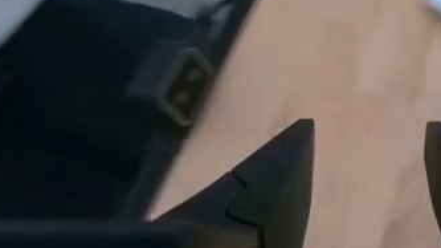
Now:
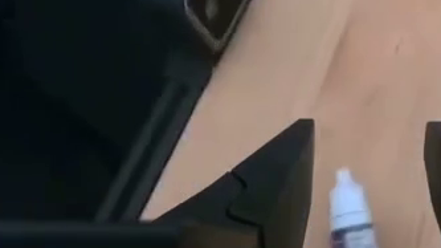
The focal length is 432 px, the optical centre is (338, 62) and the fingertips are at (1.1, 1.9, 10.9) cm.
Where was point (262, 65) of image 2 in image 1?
[221, 136]
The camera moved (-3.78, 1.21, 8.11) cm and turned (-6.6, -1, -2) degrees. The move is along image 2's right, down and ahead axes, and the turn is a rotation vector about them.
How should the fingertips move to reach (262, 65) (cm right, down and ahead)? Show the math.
In image 1: (221, 136)
Lens distortion: small
With the camera's turn undone = (221, 136) rotated by (6.6, 1, 2) degrees = (229, 81)
Parallax in x = 229 - 262 = -33 px
Pixels from centre = 229 - 338 = -109 px
Depth = (focal length * move right - pixels from centre * move ahead) / parallax = (432 * (-3.78) - (-109) * 8.11) / (-33) = (-1632.96 - (-883.99)) / (-33) = -748.97 / (-33) = 22.7 cm
Right of the camera = (x - centre x) * depth / focal length = (262 - 338) * 22.7 / 432 = -4.0 cm
Down from the camera = (y - centre y) * depth / focal length = (65 - 62) * 22.7 / 432 = 0.2 cm
From the fingertips = (right, down, depth) - fingertips = (-4.0, 0.2, 22.7) - (1.1, 1.9, 10.9) = (-5.1, -1.7, 11.8) cm
Between the fingers? no
